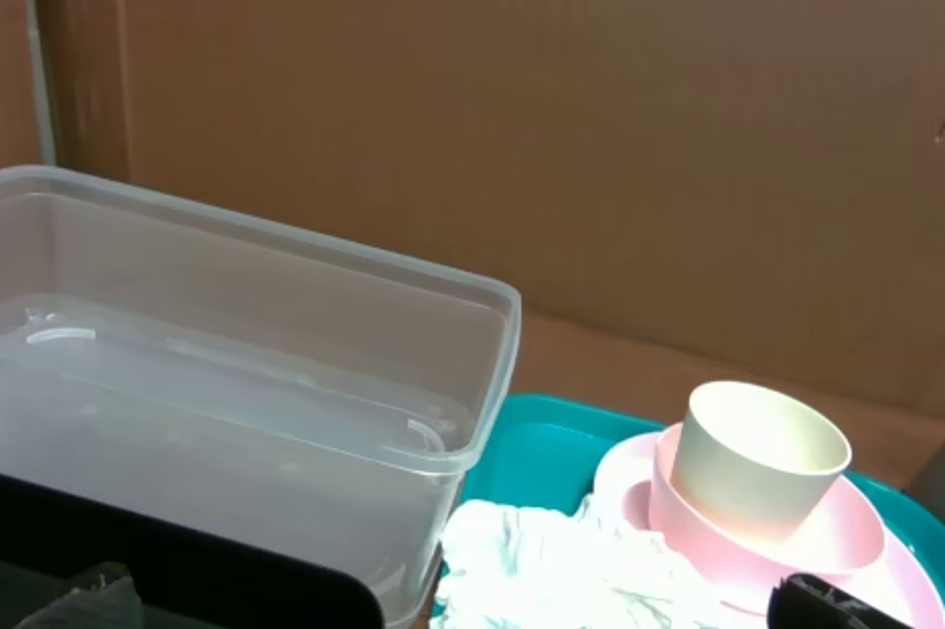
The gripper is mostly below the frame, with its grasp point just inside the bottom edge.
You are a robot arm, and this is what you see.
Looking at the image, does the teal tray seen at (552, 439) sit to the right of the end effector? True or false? true
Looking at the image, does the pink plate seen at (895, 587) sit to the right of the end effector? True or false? true
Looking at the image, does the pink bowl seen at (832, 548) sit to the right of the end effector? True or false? true
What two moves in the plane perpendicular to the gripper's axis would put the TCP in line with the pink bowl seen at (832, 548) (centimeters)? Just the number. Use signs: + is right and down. 18.2, 14.7
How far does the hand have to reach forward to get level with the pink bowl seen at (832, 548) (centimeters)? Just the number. 17.8
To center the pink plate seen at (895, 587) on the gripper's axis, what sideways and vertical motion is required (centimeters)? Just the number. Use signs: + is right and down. 23.7, 19.0
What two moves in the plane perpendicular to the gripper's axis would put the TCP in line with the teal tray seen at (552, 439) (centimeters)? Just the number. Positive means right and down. 6.2, 16.4
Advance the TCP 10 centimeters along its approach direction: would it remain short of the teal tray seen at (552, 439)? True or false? true
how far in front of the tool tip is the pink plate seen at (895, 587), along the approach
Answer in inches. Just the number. 7.7
